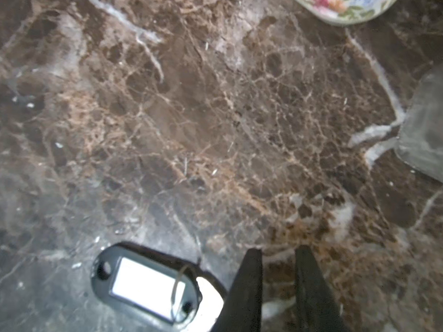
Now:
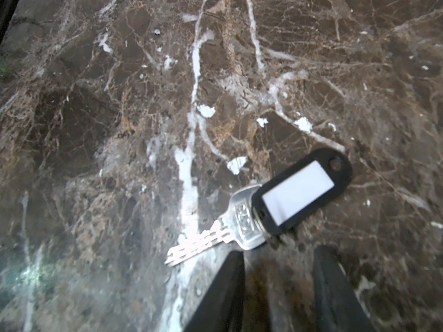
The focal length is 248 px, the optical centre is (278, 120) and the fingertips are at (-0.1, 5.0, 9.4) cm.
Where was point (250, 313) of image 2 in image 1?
out of view
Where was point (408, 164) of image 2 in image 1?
[42, 223]
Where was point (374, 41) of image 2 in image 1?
out of view
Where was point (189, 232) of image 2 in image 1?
out of view
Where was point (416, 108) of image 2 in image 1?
[34, 158]
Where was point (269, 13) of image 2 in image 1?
out of view
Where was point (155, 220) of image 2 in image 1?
out of view
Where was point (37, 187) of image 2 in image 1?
out of view
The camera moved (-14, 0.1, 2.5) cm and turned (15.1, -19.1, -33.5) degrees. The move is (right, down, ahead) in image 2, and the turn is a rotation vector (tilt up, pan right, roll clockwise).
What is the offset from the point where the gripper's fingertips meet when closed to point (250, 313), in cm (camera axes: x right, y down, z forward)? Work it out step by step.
Match in image 1: out of view, so can't triangulate
Estimated depth ~ 9.6 cm
Right of the camera ~ -1.1 cm
Down from the camera ~ 7.0 cm
From the fingertips = (right, down, depth) - fingertips = (-1.1, 7.0, 9.6) - (-0.1, 5.0, 9.4) = (-1.0, 2.0, 0.2) cm
Between the fingers? maybe
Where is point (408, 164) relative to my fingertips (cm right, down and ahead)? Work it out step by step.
Match in image 1: (42, 223)
Lens distortion: small
Corrected for the turn = (42, 223) rotated by (-15.1, 19.1, 33.5) degrees = (124, 161)
Disparity in x = 124 - 408 = -284 px
Pixels from centre = 124 - 278 = -154 px
Depth = (focal length * move right - pixels from centre * move ahead) / disparity = (248 * (-14) - (-154) * 2.5) / (-284) = (-3472 - (-385)) / (-284) = -3087 / (-284) = 10.9 cm
Right of the camera = (x - centre x) * depth / focal length = (408 - 278) * 10.9 / 248 = 5.7 cm
Down from the camera = (y - centre y) * depth / focal length = (164 - 120) * 10.9 / 248 = 1.9 cm
From the fingertips = (right, down, depth) - fingertips = (5.7, 1.9, 10.9) - (-0.1, 5.0, 9.4) = (5.8, -3.1, 1.5) cm
Between the fingers? no
